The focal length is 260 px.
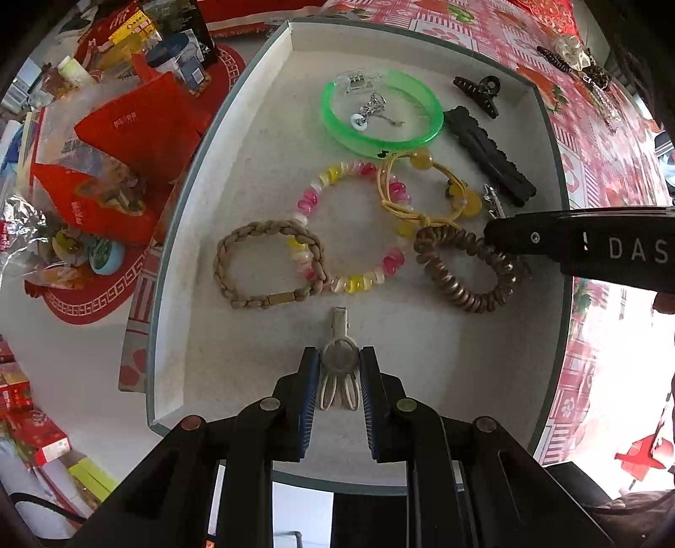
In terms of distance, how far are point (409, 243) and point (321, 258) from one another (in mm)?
46

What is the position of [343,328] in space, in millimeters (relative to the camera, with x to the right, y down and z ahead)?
(1, 19, 125)

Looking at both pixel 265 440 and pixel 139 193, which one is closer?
pixel 265 440

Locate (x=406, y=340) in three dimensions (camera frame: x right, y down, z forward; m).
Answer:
(0.034, 0.027, 0.128)

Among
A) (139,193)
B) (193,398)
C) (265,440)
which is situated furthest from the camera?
(139,193)

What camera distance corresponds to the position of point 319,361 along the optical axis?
0.385ft

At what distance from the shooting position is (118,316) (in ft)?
1.076

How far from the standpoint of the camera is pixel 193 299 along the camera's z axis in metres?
0.128

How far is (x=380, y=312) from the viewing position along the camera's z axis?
129 millimetres

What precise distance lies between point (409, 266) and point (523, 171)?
119 mm

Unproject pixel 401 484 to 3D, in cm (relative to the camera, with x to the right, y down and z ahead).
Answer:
(3.0, 9.7, 10.0)

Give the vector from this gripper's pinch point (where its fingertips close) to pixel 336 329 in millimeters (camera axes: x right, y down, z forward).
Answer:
(-2, -15, -5)

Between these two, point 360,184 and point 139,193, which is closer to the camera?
point 360,184

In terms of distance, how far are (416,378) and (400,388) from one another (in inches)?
1.74

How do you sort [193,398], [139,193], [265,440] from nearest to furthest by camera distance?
[265,440], [193,398], [139,193]

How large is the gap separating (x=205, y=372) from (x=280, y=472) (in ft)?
0.225

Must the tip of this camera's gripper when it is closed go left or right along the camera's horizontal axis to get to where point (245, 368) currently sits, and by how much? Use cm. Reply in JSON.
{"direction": "left", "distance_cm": 5.0}

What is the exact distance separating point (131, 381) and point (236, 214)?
116mm

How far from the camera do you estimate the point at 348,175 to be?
0.132 metres

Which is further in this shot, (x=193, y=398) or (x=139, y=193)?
(x=139, y=193)

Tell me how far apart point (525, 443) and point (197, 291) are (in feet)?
0.688

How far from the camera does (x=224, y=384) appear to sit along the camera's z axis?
0.126 meters

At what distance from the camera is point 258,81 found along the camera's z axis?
0.414 ft

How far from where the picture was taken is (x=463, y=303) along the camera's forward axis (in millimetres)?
122

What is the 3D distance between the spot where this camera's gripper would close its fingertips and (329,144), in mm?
120

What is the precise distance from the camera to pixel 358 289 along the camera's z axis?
0.411 ft

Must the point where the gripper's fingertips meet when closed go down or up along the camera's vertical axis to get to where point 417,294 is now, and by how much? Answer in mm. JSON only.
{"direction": "up", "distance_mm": 32}
